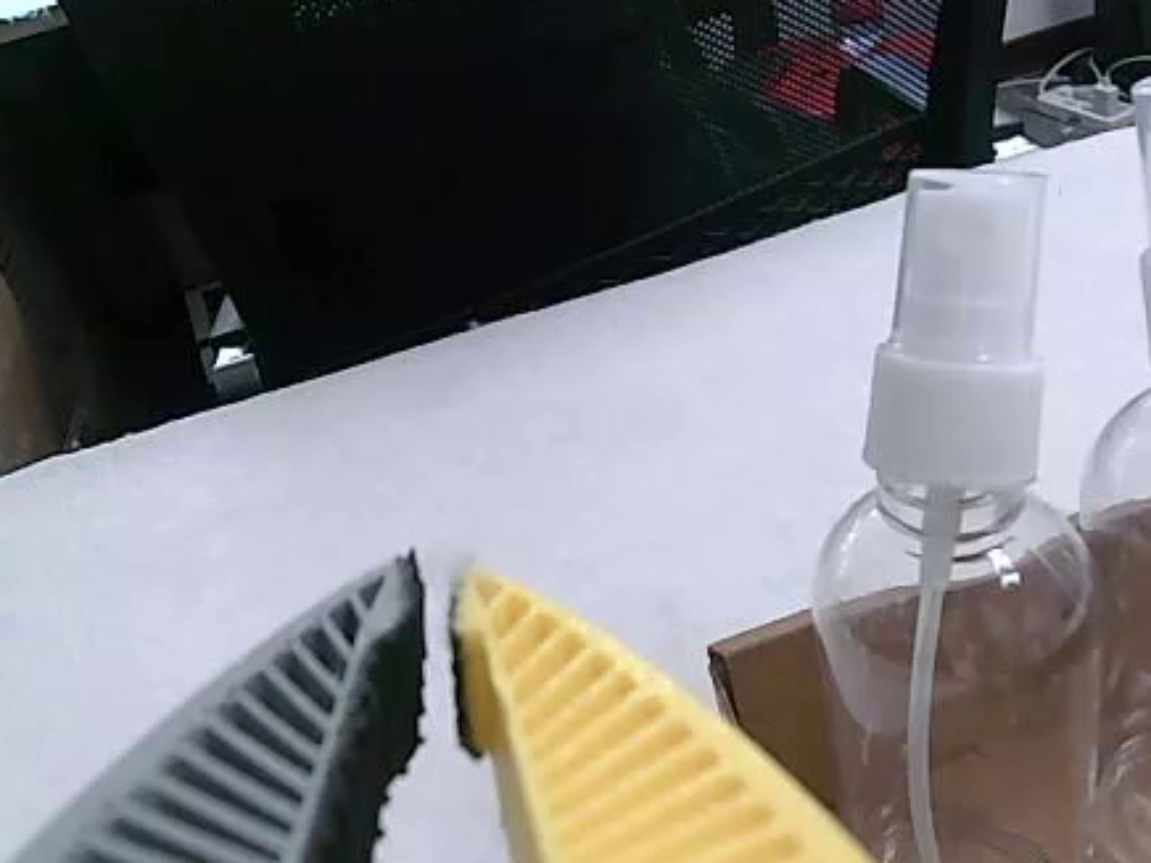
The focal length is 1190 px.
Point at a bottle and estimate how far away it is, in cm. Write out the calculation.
Location: (956, 581)
Edge pixels: (815, 595), (1091, 575)
Size in pixels = √((1091 - 815)² + (595 - 575)²) = 277 px
Real size ≈ 4.1 cm
Depth = focal length · real size / size in pixels = 1190 · 4.1 / 277 = 17.6 cm
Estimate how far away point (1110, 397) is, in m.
0.35
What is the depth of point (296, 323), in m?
0.70
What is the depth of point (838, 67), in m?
0.65
